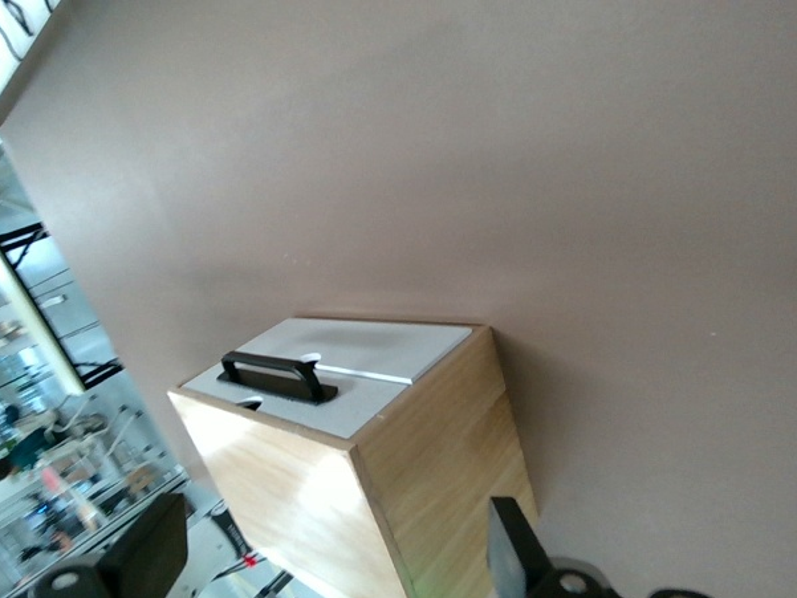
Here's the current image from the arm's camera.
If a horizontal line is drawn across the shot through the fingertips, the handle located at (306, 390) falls above it.
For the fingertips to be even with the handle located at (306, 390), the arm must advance 30.8 centimeters.
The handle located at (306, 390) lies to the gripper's left.
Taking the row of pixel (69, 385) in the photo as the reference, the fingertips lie below it.
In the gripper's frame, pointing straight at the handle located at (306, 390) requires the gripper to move down.
